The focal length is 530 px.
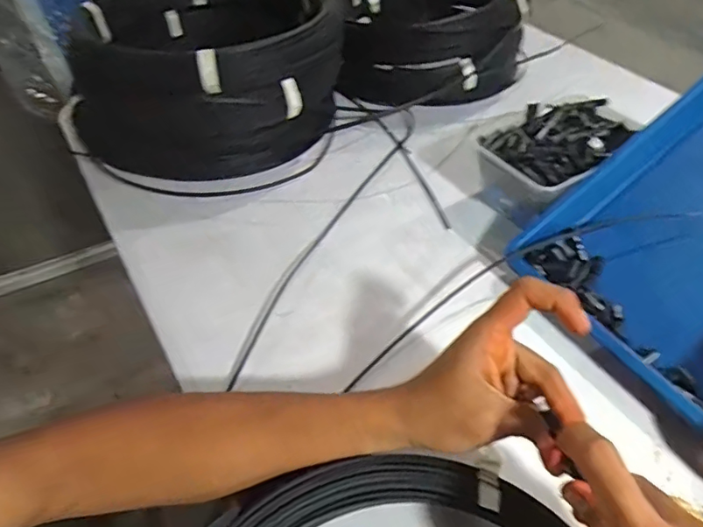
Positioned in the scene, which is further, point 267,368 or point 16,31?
point 16,31

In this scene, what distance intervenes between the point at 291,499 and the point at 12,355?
1499 mm

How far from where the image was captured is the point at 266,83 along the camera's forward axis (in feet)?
1.853

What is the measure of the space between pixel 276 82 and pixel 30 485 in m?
0.419

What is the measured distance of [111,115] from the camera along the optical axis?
638mm

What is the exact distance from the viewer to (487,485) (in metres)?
0.311

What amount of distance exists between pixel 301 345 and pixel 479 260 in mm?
196

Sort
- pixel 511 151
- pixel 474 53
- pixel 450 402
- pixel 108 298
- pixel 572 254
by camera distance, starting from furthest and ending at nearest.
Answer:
pixel 108 298 → pixel 474 53 → pixel 511 151 → pixel 572 254 → pixel 450 402

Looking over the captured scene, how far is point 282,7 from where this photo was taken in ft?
2.733

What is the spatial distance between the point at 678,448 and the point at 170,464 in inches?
13.96

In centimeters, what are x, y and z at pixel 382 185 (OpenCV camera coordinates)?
(3.7, -9.0, 61.4)

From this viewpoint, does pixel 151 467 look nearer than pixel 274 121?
Yes

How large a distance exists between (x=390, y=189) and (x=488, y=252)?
0.475 ft

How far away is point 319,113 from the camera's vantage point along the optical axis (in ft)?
2.111

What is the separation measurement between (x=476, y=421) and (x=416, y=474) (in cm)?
6.0

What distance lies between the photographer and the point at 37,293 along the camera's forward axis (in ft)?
5.091

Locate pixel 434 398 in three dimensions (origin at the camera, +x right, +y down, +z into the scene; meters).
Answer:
(0.050, 0.081, 0.307)

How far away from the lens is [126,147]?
2.220 feet

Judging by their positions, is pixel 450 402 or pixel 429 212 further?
pixel 429 212

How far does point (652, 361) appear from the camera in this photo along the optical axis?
1.320 feet

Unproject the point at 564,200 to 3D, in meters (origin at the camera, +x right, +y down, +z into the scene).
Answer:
(0.198, -0.058, 0.473)

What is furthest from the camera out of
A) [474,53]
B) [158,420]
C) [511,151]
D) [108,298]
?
[108,298]

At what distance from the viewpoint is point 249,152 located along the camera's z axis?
63.2cm
